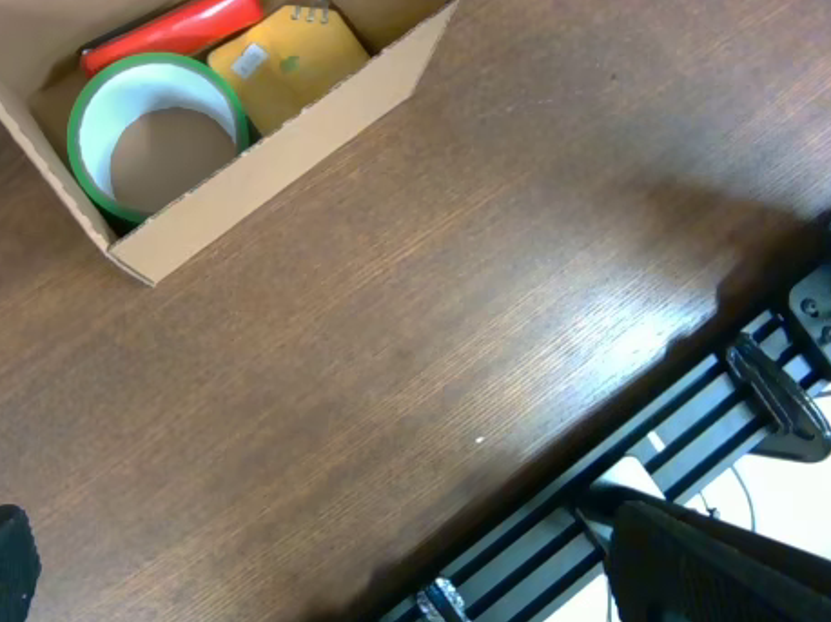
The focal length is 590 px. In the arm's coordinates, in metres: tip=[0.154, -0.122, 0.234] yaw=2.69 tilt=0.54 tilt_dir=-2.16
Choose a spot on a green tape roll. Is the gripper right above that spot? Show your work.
Green tape roll: at (156, 80)
Spot straight below the gripper: (292, 414)
Error right in the image ~ -0.075 m
Error up in the image ~ 0.179 m
Image right, in the arm's axes = (cos(yaw), sin(yaw)) = (cos(2.69), sin(2.69)) = (-0.900, 0.436)
Image up, in the arm's axes = (-sin(yaw), cos(yaw)) = (-0.436, -0.900)
Move = error right * image right + error up * image up = -0.075 * (-0.900, 0.436) + 0.179 * (-0.436, -0.900) = (-0.011, -0.194) m
New position = tip + move = (0.154, -0.122) + (-0.011, -0.194) = (0.143, -0.316) m
Distance to move = sqrt((-0.011)**2 + (-0.194)**2) = 0.194 m
Lined up (within 0.02 m)? 0.194 >= 0.02, so no
